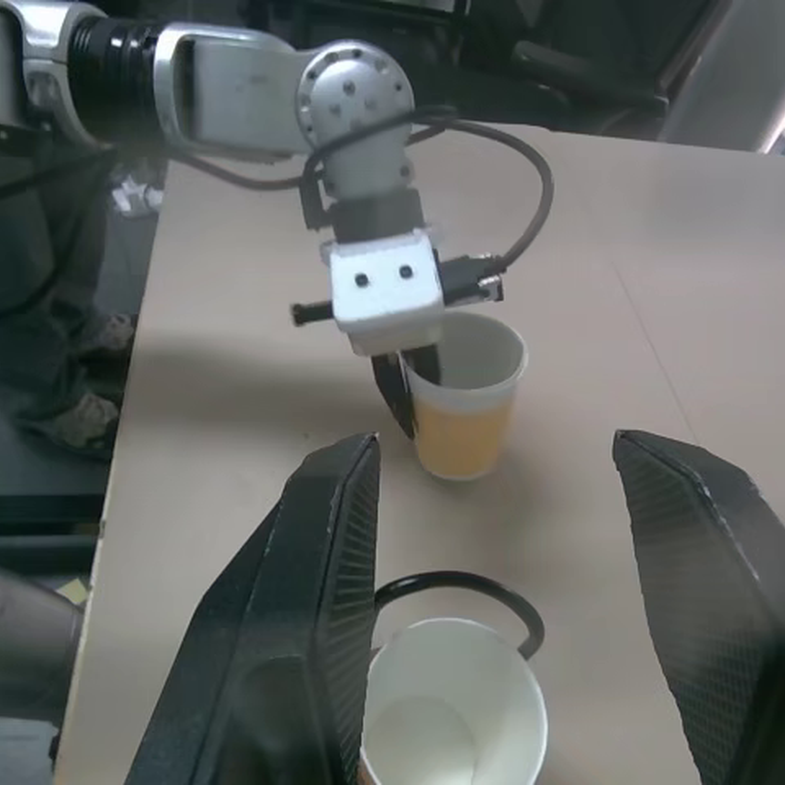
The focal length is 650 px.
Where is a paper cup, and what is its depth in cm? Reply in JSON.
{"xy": [462, 404], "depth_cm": 34.6}
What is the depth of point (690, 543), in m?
0.076
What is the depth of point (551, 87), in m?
0.943
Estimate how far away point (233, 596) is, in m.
0.066
